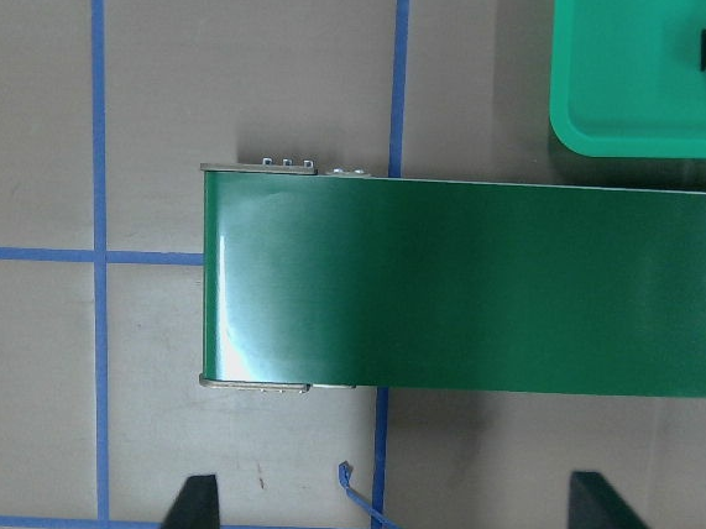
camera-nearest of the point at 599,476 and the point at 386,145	point at 599,476
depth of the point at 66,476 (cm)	49.3
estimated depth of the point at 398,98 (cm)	46.1
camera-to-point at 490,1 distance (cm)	45.4
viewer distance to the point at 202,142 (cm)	46.4
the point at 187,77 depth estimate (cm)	45.8
